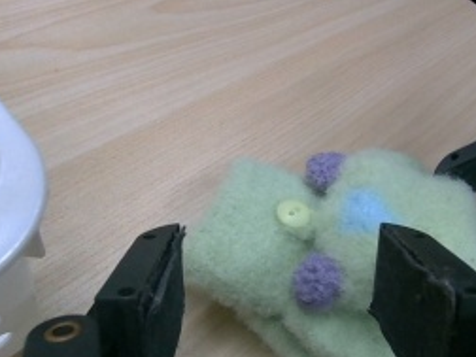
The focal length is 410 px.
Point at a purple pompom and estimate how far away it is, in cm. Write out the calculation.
Location: (318, 274)
Edges: (317, 254), (317, 310)
Size in pixels = 310 - 254 = 56 px
Physical size ≈ 1.8 cm
Distance = focal length × physical size / size in pixels = 410 × 1.8 / 56 = 13.2 cm
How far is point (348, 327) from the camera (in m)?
0.131
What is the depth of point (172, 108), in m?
0.193
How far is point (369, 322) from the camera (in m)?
0.130
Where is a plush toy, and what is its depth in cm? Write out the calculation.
Location: (280, 246)
Edges: (274, 352), (436, 177)
Size in pixels = √((436 - 274)² + (352 - 177)²) = 238 px
Physical size ≈ 8.4 cm
Distance = focal length × physical size / size in pixels = 410 × 8.4 / 238 = 14.5 cm
